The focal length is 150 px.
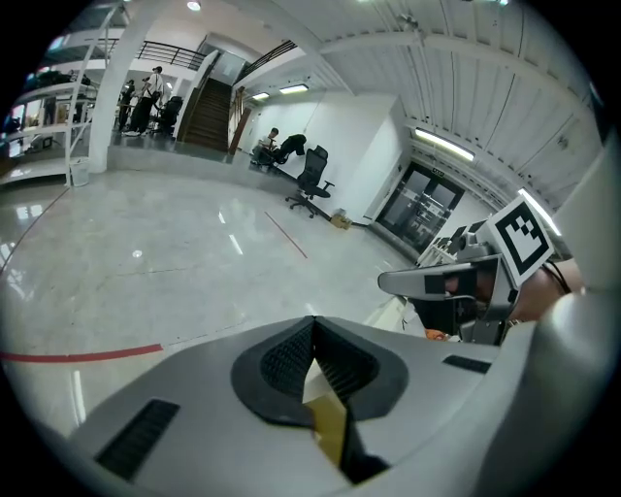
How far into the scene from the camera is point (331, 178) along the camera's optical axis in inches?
103.96

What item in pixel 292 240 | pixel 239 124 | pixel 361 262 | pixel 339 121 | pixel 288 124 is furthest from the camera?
pixel 288 124

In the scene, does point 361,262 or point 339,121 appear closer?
point 361,262

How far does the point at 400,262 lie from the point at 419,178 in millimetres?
2742

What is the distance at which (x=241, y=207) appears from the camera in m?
1.565

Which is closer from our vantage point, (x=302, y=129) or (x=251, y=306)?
(x=251, y=306)

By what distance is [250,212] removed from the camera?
156.7cm

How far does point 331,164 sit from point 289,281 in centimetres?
251.6

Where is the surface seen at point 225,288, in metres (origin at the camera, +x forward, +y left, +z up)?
(0.692, 0.450, -0.220)

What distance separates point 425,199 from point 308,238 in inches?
157.71

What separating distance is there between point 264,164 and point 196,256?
3227 millimetres

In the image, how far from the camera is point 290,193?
2.985 metres

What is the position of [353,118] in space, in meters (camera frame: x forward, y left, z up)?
(2.187, -0.810, 2.435)

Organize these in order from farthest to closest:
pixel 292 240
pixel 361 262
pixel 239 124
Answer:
pixel 239 124 > pixel 361 262 > pixel 292 240

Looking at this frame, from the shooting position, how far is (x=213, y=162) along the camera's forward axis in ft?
5.689

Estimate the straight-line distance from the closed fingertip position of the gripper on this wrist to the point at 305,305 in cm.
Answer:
81.7

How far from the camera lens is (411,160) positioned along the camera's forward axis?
137.20 inches

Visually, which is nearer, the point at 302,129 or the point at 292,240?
the point at 292,240

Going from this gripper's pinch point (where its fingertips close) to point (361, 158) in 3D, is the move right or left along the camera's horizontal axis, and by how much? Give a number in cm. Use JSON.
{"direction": "right", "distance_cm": 87.0}

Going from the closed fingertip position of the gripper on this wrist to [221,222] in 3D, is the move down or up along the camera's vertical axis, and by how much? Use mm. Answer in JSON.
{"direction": "up", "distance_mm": 264}

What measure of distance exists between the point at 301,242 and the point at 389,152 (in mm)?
2845

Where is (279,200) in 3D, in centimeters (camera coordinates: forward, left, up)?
(246.7, 54.3, 81.9)

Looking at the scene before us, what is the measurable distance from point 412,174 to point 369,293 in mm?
4303

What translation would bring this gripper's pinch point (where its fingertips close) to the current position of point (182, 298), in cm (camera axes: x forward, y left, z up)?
(41.2, 59.3, -18.2)

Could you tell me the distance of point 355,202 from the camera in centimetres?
298.1

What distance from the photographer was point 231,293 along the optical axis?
688 mm

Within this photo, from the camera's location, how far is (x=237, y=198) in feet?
5.600
